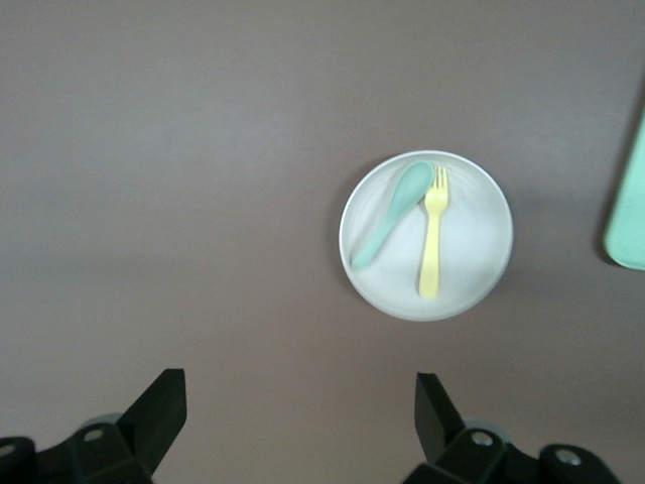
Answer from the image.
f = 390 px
To approach the spoon at (392, 214) from its side facing toward the gripper, should you come in from the left or right, in the camera's view?
Answer:
left
Of the two sideways gaps around the fork at (432, 247), is the gap to the left border the larger one?
Answer:
yes
Sorting detections by x ascending, would the fork at (432, 247) come before or after an object sitting exactly at the image centre?
Answer:
after
To centre the plate at (474, 257), which direction would be productive to pan, left or right?
Answer:
right
